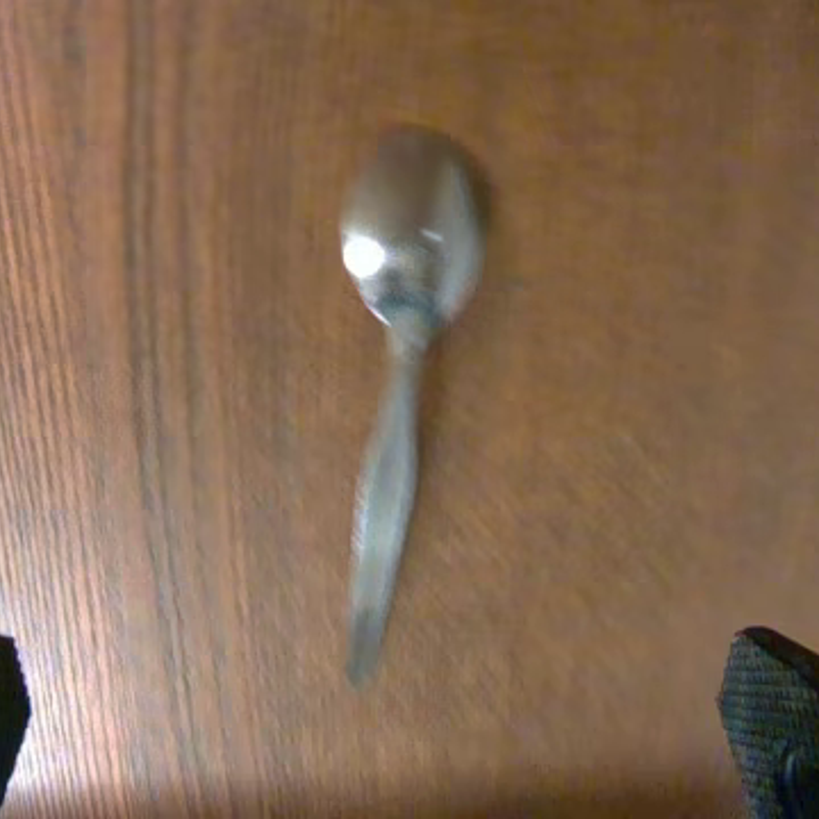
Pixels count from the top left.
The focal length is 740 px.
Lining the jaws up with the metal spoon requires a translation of 0.007 m to the right and 0.039 m up.
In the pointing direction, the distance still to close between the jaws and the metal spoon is 0.091 m.
